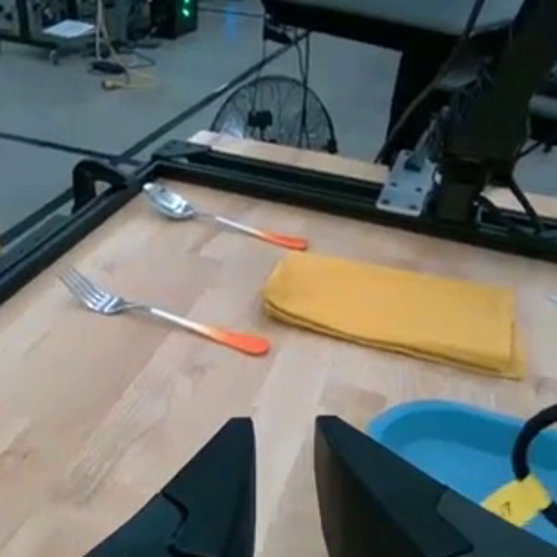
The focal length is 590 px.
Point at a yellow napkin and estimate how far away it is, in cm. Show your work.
Location: (434, 318)
Endpoints: (266, 287), (515, 335)
Size in pixels = √((515 − 266)² + (335 − 287)²) = 254 px
Actual size ≈ 23.1 cm
Depth = focal length × actual size ÷ size in pixels = 590 × 23.1 ÷ 254 = 53.7 cm
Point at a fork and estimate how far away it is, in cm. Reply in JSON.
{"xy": [107, 305], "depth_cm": 55.7}
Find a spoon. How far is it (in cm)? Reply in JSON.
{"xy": [169, 202], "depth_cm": 71.2}
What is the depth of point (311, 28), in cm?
119.6
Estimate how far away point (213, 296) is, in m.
0.58
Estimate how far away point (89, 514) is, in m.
0.38
